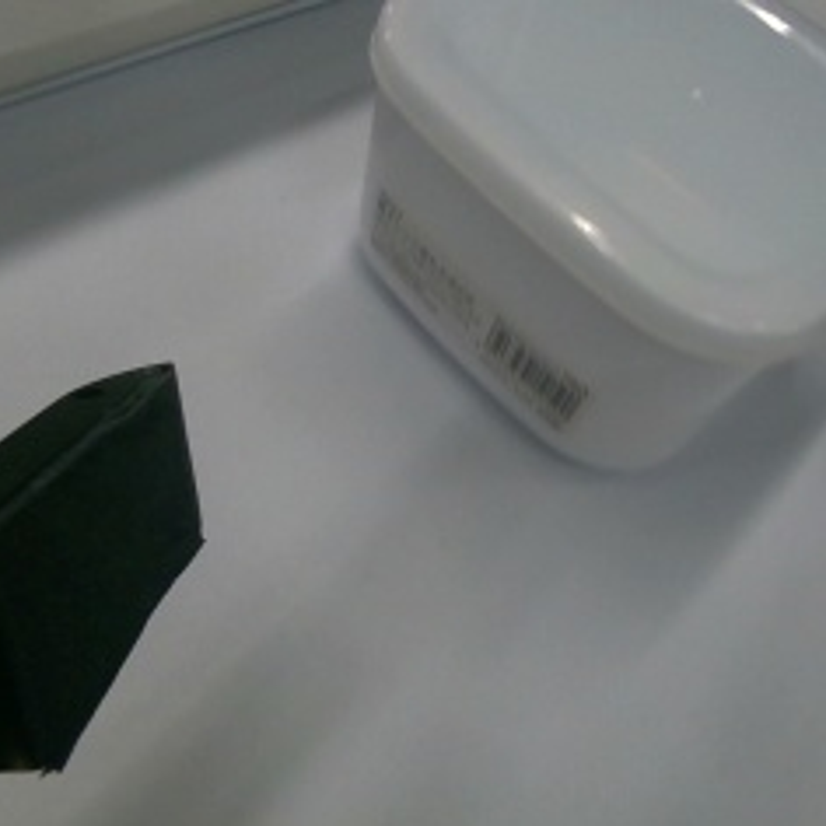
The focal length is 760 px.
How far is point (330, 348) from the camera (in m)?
0.186
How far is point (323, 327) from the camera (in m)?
0.189
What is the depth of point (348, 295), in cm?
19.6
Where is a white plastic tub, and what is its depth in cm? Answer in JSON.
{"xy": [593, 281], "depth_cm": 13.8}
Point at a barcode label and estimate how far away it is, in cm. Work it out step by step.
Position in the image: (544, 383)
Endpoints: (484, 339), (575, 410)
Size in pixels = √((575 - 484)² + (410 - 339)²) = 115 px
True size ≈ 2.7 cm
Depth = focal length · true size / size in pixels = 760 · 2.7 / 115 = 17.8 cm
